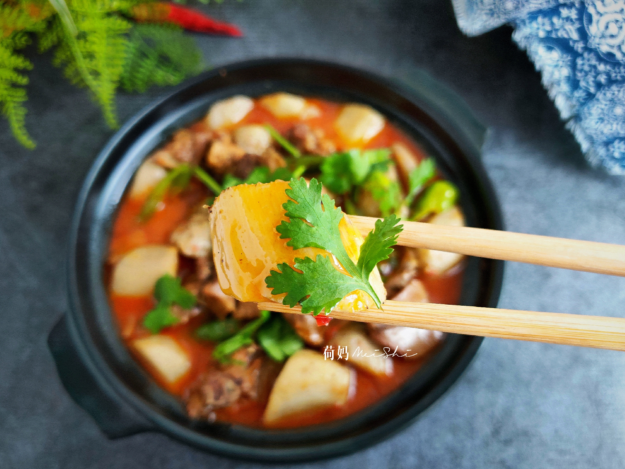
- how wide the black ceramic pot is (centimeters)? A rough figure will do.
- Roughly 24 centimeters.
- need distance the black ceramic pot located at 96,215 to the green chili pepper located at 436,199
(Unit: centimeters) A rough figure will do.
- About 18 centimeters.
- The black ceramic pot is how far from the camera (centimeters)? A rough figure will do.
- The depth is 27 centimeters.
